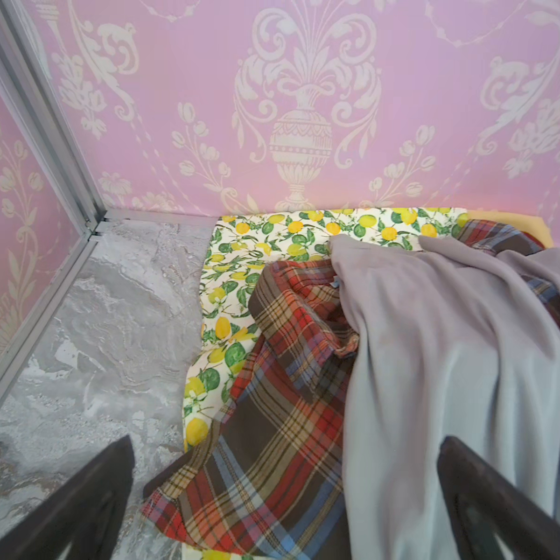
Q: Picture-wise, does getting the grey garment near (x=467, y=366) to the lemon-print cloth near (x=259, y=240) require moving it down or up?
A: up
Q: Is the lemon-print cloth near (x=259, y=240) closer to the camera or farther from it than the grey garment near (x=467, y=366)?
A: farther
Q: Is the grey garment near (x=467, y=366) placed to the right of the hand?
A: Yes.
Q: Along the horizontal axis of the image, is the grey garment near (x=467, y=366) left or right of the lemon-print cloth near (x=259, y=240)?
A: right
